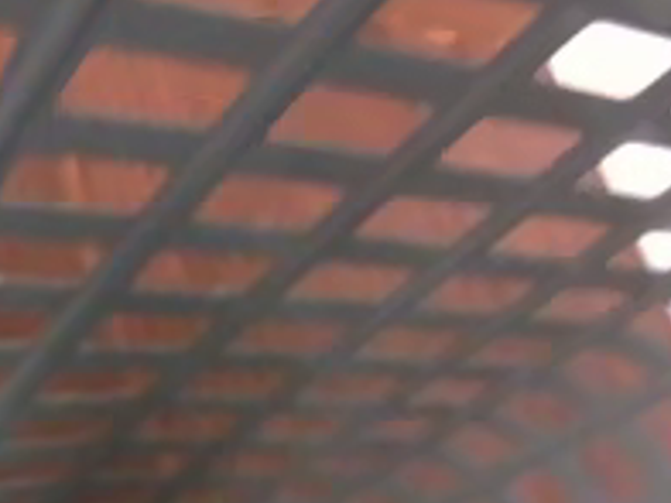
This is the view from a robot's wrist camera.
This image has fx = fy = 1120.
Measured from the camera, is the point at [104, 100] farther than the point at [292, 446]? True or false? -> false
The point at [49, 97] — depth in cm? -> Somewhere near 15.0 centimetres.
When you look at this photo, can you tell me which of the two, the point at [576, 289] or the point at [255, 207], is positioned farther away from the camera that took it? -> It's the point at [576, 289].
